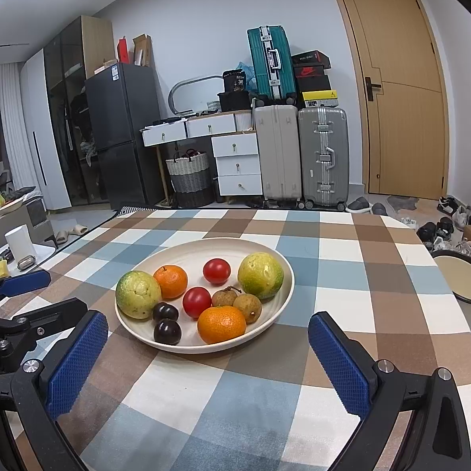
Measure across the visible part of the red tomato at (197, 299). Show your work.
Physical size ≈ 3.0 cm
Edges: (185, 311), (207, 290)
Apparent size = √((207 − 185)² + (311 − 290)²) = 30 px
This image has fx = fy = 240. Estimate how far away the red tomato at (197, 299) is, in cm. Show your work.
Depth = focal length × physical size ÷ apparent size = 240 × 3.0 ÷ 30 = 24.0 cm
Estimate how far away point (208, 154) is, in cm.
213.4
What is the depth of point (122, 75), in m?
1.80
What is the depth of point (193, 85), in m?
2.06
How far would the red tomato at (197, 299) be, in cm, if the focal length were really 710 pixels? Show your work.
Depth = focal length × physical size ÷ apparent size = 710 × 3.0 ÷ 30 = 71.0 cm
